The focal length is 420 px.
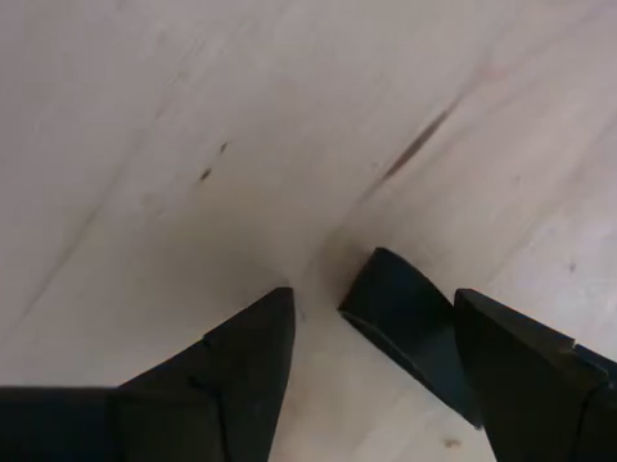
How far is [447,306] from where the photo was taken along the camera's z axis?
0.341ft

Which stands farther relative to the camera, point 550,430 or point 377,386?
point 377,386

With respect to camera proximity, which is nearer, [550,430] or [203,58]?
[550,430]

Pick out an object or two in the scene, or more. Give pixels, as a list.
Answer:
- black band (401, 315)

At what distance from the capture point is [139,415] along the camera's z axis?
0.04m

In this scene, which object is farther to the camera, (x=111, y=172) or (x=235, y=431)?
(x=111, y=172)

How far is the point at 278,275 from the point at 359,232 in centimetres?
2.2

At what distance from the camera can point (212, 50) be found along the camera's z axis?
0.288 feet

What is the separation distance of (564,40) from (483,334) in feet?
0.24

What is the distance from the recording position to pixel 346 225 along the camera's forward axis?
0.326 ft

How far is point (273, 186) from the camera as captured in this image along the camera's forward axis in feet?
0.31

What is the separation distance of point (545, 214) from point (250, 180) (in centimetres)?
7.7

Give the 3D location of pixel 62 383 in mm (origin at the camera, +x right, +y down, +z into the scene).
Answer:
(-56, 35, 97)

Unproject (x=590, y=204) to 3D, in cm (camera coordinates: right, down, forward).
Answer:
(7.7, -0.7, 10.8)

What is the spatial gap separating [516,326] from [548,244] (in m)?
0.04

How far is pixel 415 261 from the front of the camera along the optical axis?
104mm

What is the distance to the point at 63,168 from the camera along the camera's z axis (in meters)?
0.09

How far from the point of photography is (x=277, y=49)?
0.293 feet
